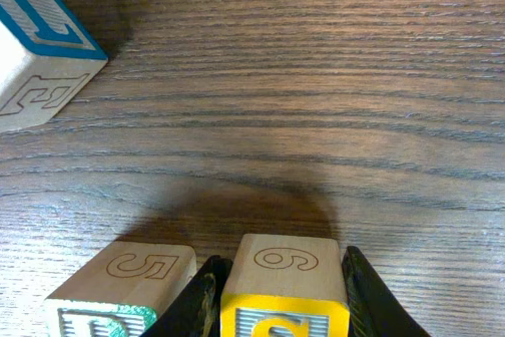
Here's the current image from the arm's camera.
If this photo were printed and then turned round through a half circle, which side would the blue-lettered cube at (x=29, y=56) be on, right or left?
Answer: right
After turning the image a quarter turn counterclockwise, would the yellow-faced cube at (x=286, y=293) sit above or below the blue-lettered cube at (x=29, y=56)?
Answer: above
